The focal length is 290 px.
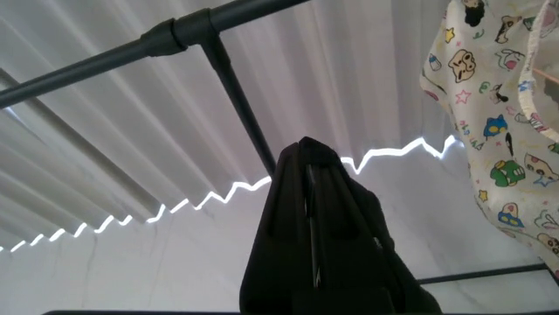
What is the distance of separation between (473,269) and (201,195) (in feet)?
4.20

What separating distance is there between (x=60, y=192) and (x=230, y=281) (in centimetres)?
101.4

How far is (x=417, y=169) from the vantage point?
1.34 metres

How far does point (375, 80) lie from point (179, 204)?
1210mm

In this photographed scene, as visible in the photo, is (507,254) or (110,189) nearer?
(507,254)

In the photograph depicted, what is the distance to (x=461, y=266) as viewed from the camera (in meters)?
1.07

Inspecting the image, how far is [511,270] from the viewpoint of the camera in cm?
101.3

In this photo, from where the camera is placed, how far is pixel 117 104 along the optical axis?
1094mm

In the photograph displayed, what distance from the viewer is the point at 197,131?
4.073ft

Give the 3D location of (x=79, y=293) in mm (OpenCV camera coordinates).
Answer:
(-1052, 723, 1509)

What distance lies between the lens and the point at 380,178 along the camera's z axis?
137.2cm

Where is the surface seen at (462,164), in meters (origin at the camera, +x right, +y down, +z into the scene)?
(0.839, 0.032, 1.281)

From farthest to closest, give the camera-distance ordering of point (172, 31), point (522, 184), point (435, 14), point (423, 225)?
1. point (423, 225)
2. point (435, 14)
3. point (522, 184)
4. point (172, 31)

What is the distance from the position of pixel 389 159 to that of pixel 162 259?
1.26 metres

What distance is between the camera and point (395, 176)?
1.35 m

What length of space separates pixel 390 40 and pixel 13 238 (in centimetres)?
237.6

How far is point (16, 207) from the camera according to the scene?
61.33 inches

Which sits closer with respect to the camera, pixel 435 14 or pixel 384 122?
pixel 435 14

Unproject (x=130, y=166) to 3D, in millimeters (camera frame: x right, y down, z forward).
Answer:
(-702, 43, 1370)

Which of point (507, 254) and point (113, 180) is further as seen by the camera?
point (113, 180)

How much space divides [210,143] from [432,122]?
1.02 meters

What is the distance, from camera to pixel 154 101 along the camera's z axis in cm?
109.4

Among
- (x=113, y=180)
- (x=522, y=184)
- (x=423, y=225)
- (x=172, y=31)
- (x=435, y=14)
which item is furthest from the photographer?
(x=113, y=180)
